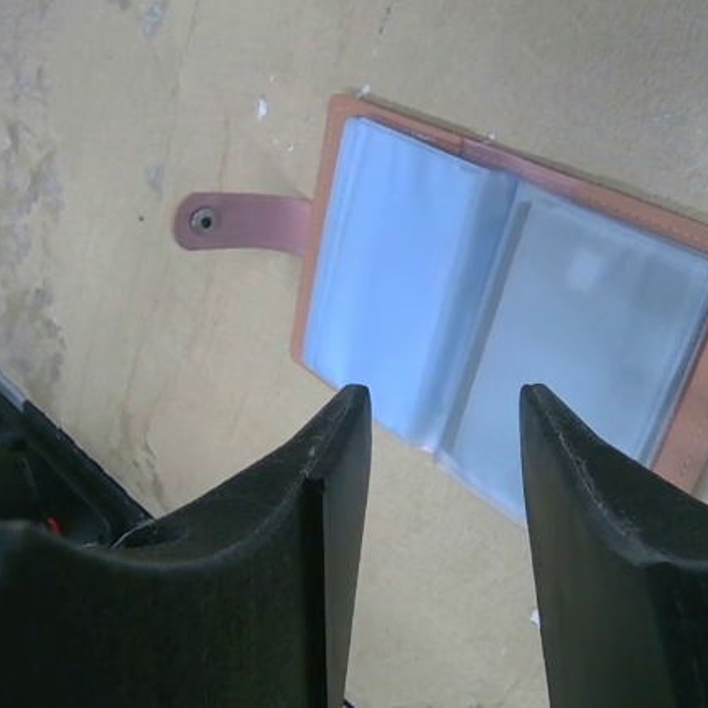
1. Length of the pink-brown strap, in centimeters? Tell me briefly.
Roughly 4.8 centimeters.
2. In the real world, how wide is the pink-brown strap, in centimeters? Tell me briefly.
About 2.0 centimeters.
